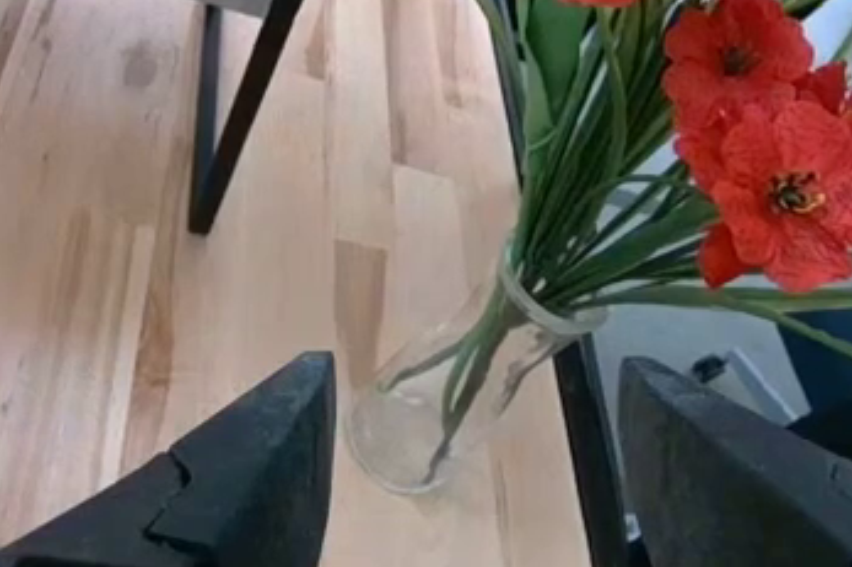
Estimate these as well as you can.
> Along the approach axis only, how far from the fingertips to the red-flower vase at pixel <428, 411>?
21.5 centimetres.
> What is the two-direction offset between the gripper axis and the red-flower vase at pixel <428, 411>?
Left: 0.6 centimetres, down: 13.0 centimetres.
